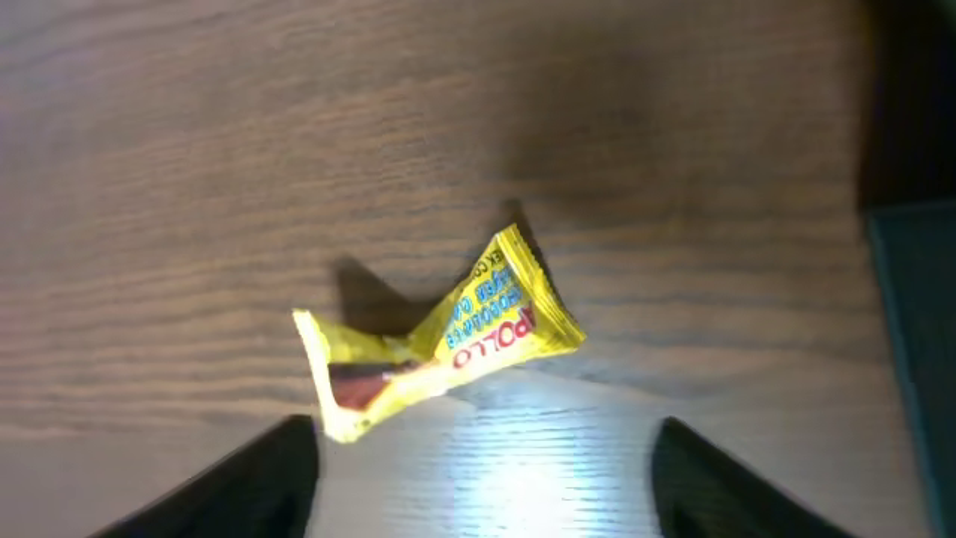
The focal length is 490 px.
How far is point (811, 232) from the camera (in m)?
0.174
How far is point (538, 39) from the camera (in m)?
0.195
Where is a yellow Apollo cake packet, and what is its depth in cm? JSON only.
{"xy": [499, 323], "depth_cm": 17.2}
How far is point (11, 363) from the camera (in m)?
0.267
